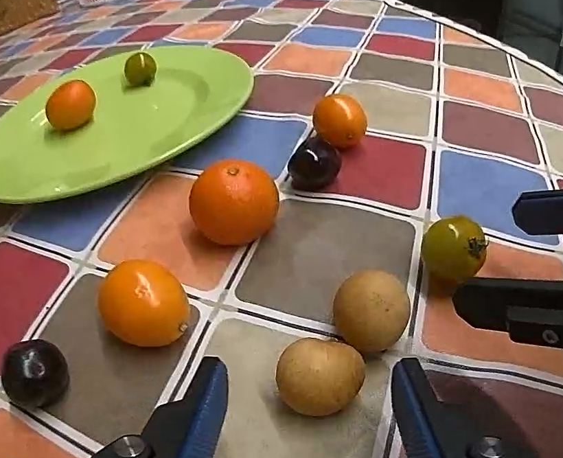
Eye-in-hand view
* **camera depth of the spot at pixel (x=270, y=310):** 16.8 centimetres.
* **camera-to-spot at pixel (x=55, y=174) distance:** 24.4 centimetres.
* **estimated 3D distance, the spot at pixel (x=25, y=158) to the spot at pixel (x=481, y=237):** 29.4 centimetres.
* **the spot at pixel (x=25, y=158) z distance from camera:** 26.5 centimetres.
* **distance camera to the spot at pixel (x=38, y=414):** 13.6 centimetres.
